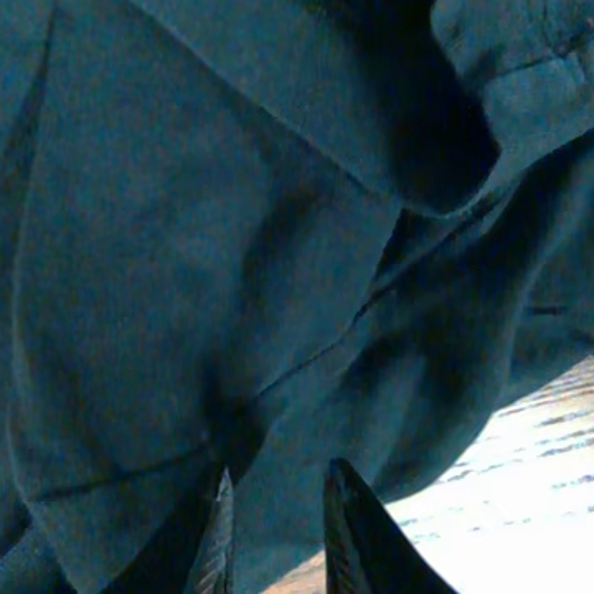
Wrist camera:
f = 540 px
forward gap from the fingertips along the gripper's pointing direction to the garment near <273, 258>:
43 mm.
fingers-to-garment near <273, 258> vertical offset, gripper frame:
Up: 27 mm.
